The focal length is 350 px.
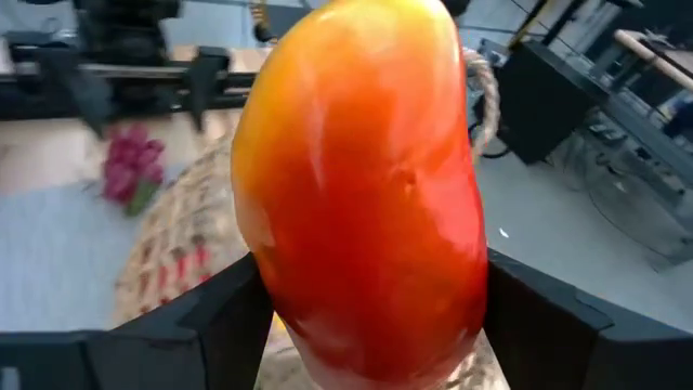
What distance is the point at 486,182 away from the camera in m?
2.095

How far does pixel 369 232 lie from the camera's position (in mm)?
70

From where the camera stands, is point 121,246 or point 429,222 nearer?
point 429,222

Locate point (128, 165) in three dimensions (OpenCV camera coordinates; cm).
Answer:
(-26.5, -4.0, 42.8)

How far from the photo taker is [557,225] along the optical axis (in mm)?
2059

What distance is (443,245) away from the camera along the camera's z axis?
0.074 meters

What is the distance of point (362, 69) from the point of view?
2.54 inches

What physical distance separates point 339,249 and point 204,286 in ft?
0.100

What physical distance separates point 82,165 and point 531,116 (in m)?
2.369

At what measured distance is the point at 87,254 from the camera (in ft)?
1.281

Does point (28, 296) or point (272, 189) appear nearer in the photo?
point (272, 189)

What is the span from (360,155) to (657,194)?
10.404 ft

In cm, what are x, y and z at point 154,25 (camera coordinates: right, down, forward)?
(-18.5, -16.9, 34.0)

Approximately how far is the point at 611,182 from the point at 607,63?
86.6 cm

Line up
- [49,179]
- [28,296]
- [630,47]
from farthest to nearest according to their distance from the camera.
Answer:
[630,47]
[49,179]
[28,296]

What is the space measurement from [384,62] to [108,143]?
1.759 ft

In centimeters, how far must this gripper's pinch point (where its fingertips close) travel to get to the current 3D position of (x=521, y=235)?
204.4

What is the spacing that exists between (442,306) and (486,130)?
0.301 m

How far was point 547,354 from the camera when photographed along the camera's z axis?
0.072 meters

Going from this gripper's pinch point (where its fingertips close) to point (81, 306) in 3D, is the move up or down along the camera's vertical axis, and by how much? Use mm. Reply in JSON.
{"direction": "down", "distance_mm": 93}

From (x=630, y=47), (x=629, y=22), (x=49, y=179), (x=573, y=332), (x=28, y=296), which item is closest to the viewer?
(x=573, y=332)

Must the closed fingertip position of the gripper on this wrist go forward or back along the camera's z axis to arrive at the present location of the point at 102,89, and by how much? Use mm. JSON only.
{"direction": "forward", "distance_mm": 200}

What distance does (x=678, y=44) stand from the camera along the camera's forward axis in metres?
2.114

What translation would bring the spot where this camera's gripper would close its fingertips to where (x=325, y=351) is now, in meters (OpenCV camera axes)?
(-0.015, 0.018, -0.025)

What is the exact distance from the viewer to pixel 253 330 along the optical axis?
82 mm

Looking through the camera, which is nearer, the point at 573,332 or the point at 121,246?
the point at 573,332

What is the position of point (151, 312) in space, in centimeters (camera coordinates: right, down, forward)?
(-3.6, 2.1, 6.4)
